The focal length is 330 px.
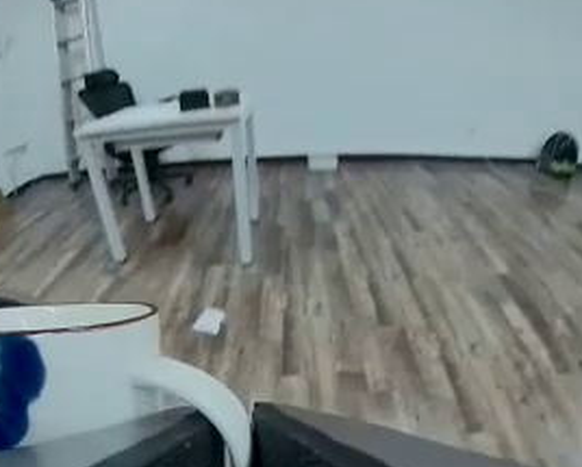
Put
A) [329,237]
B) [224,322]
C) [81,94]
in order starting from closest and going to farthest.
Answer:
[224,322] → [329,237] → [81,94]

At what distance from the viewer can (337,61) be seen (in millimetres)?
2756

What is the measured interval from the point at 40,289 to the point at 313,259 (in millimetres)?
1554

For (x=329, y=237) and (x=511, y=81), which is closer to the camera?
(x=329, y=237)

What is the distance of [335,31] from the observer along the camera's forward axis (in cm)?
263.7

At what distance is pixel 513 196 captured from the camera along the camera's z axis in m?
2.479

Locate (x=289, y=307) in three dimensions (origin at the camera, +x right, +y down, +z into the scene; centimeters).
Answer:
(-0.2, 32.9, 144.4)

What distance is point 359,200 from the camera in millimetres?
2420

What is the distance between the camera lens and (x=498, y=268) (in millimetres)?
1661

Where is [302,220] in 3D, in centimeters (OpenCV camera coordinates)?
(7.9, -8.6, 216.7)

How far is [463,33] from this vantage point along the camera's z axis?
2.613m

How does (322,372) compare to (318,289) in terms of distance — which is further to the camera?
(318,289)

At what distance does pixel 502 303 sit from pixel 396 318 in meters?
0.549

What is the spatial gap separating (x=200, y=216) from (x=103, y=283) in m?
0.871

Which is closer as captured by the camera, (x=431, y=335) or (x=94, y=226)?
(x=431, y=335)

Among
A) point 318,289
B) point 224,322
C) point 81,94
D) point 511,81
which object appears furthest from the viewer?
point 511,81

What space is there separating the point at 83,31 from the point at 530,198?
4.175 m

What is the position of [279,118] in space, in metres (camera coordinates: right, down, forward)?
(-0.096, -1.070, 2.970)

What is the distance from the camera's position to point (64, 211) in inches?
95.71

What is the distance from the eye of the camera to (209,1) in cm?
247.2

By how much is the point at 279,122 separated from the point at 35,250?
231.3 cm

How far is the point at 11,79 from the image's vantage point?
2.563 m

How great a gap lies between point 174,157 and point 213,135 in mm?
1796
